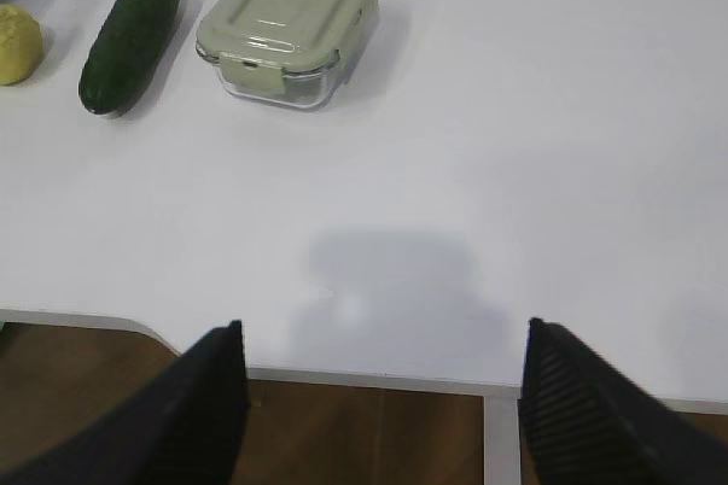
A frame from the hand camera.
### What's the approach-axis offset to the dark green cucumber from the fingertips, in centimetres? Use a full sentence.
The remaining forward travel before the fingers are even with the dark green cucumber is 36.0 centimetres.

### Estimate the sideways and vertical offset of the dark green cucumber from the gripper's line of sight. Answer in centimetres. Use a full sentence.
Aligning the claw with the dark green cucumber in the tool frame takes 18.0 centimetres to the left and 1.9 centimetres up.

